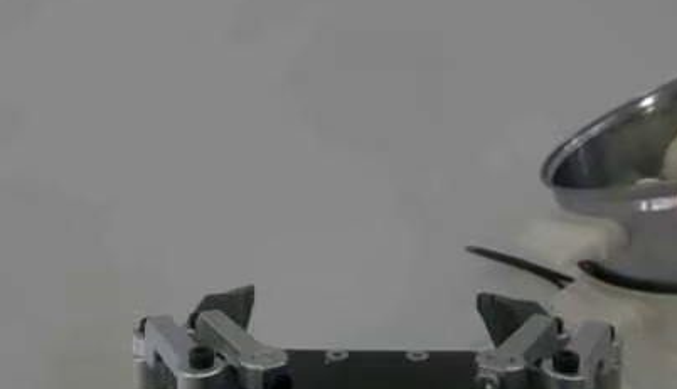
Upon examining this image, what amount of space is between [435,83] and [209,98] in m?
0.257

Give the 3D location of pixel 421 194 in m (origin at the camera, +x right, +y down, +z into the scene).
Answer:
(0.097, 0.000, 0.652)

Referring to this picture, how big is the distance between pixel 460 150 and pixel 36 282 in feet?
1.707

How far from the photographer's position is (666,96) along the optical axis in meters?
0.507

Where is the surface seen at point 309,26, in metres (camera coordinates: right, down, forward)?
(-0.033, -0.188, 0.614)

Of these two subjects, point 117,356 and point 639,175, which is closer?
point 639,175

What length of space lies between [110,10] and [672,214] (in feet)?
1.874

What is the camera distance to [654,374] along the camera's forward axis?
1.303ft

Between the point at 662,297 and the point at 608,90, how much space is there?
0.363 m

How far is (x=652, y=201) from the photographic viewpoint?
33.2 centimetres

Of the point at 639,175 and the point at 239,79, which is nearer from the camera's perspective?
the point at 639,175

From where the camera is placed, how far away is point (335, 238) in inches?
25.86

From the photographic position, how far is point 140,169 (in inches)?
25.01

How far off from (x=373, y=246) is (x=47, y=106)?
1.328ft

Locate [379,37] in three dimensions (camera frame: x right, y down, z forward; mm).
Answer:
(46, -176, 618)

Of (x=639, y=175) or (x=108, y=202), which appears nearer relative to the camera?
(x=639, y=175)

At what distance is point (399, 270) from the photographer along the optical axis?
0.667 metres

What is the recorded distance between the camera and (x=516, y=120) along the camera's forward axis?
2.098 feet

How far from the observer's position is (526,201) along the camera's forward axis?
65.6 cm

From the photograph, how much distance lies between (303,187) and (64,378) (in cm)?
37.0

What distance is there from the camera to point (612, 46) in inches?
24.95
